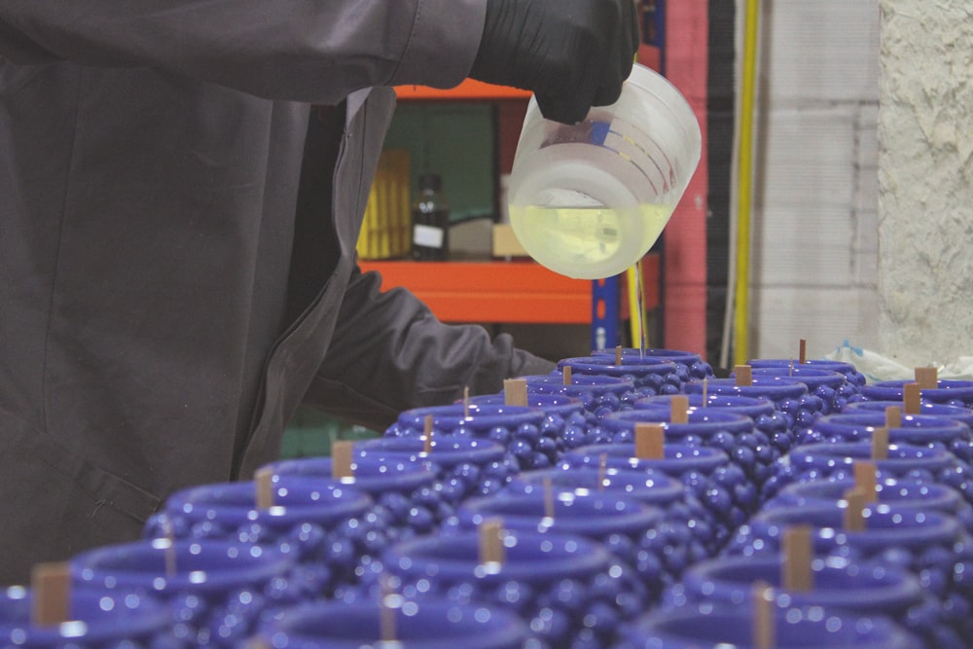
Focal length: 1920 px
The breadth of the plastic measuring cup at (603,178) is about 14.5 centimetres.
Lengthwise, the rim of blue jar at (822,591) comes in at around 11.5 centimetres.
Taking its longest dimension, the blue candle container at (284,524) measures about 11.7 centimetres.
The actual distance between the blue candle container at (284,524) and the plastic measuring cup at (603,178) is close to 56.0 centimetres.
